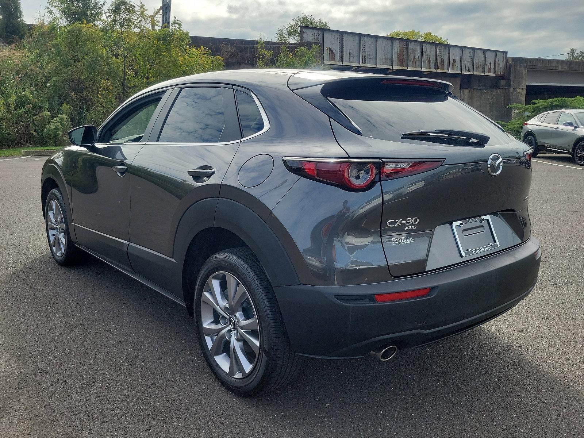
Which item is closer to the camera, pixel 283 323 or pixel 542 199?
pixel 283 323

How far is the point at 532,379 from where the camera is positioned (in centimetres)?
284

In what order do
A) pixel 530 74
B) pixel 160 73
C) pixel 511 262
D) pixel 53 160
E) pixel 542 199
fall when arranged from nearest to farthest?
pixel 511 262 < pixel 53 160 < pixel 542 199 < pixel 160 73 < pixel 530 74

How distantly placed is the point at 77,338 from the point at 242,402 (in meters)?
1.37

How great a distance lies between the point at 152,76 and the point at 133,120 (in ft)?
74.0

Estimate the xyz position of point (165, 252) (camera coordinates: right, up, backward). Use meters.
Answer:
(-0.78, -0.21, -3.17)

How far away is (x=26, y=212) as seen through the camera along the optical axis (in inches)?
303

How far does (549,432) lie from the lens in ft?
7.72

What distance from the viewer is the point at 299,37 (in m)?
32.6

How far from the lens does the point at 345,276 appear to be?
2.21m

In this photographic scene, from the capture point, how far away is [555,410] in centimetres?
253

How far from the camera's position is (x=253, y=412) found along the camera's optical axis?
257 cm

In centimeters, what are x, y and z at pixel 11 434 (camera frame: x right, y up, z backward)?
(-128, -99, -235)

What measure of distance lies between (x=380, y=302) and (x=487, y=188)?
85cm

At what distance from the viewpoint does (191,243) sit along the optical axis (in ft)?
9.66

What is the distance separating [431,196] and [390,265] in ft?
1.23

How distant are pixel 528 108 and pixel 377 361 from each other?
24602mm

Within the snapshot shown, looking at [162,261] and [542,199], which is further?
[542,199]

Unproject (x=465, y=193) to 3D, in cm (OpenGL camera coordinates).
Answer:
(83, 12, -246)

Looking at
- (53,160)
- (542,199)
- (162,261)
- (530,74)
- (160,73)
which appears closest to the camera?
(162,261)

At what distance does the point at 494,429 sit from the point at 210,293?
1564 millimetres

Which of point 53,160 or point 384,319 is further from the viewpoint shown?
point 53,160

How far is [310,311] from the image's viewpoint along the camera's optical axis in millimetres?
2273
